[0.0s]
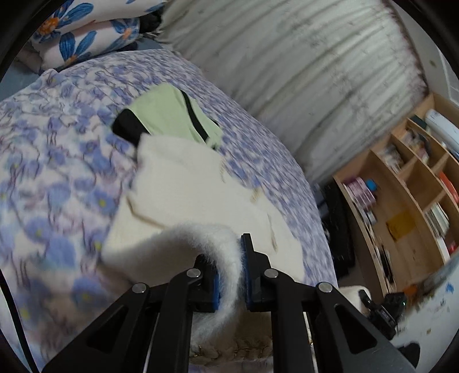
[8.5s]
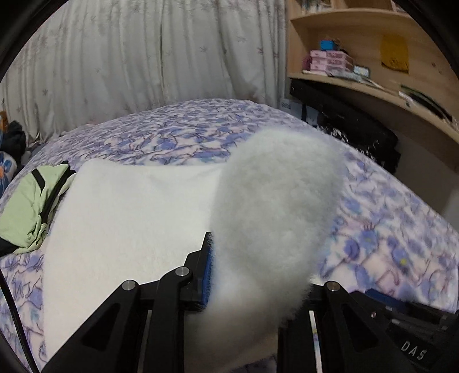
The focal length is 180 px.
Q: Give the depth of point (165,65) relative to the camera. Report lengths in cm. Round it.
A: 90
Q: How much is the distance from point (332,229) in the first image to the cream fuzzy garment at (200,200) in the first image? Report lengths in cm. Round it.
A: 125
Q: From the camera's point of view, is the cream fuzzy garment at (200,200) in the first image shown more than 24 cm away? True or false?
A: true
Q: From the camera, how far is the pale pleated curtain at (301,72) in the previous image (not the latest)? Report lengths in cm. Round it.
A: 104
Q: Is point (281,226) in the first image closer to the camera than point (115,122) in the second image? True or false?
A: true
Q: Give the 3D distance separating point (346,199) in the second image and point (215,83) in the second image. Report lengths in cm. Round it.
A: 119
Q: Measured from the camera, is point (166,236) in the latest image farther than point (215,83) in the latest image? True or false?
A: false
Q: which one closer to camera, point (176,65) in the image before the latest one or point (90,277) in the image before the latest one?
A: point (90,277) in the image before the latest one
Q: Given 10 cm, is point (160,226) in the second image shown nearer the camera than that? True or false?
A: false
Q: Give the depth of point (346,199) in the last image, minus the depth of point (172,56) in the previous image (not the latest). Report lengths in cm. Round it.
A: -58
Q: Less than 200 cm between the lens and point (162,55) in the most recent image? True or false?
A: true
